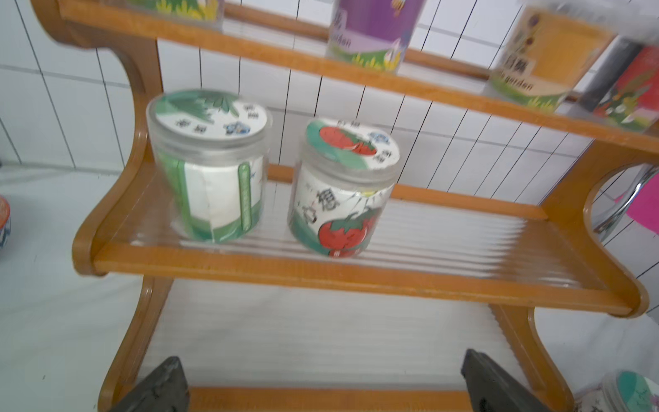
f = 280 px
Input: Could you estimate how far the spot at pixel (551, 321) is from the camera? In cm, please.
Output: Approximately 45.7 cm.
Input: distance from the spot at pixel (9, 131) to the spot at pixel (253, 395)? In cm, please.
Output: About 52.9 cm, straight-line.
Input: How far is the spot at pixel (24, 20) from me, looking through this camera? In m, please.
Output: Somewhere near 0.342 m.
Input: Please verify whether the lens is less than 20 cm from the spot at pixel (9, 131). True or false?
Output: false
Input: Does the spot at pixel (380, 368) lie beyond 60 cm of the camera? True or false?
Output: false
